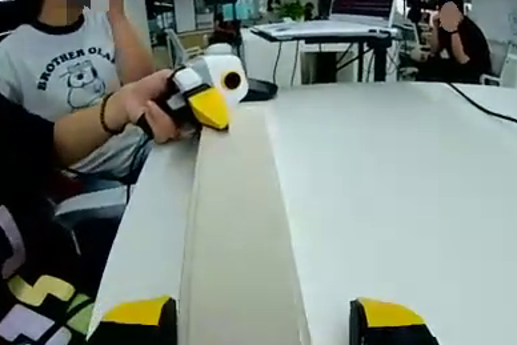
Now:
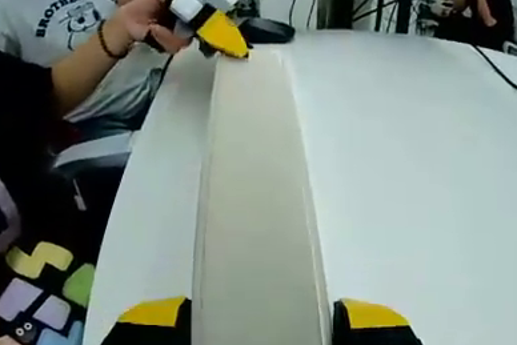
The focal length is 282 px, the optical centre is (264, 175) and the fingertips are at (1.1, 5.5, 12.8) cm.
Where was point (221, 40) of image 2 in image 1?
[209, 109]
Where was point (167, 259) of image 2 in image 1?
[163, 286]
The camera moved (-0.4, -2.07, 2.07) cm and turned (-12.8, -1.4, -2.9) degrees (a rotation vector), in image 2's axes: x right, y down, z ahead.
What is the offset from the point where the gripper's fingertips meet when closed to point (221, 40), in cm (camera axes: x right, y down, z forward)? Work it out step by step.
In image 1: (209, 109)
Lens distortion: too large to triangulate
Estimated depth ≈ 21.5 cm
Right of the camera ≈ -3.6 cm
Down from the camera ≈ -11.4 cm
From the fingertips = (right, down, depth) - fingertips = (-3.6, -11.4, 21.5) - (1.1, 5.5, 12.8) = (-4.7, -16.9, 8.7) cm
Would closing now pinch that exact spot? no
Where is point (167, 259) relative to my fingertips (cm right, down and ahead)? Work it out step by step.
In image 1: (163, 286)
Lens distortion: too large to triangulate
Estimated depth ≈ 15.6 cm
Right of the camera ≈ -5.8 cm
Down from the camera ≈ 5.0 cm
From the fingertips = (right, down, depth) - fingertips = (-5.8, 5.0, 15.6) - (1.1, 5.5, 12.8) = (-6.9, -0.5, 2.8) cm
Would closing now pinch that exact spot? no
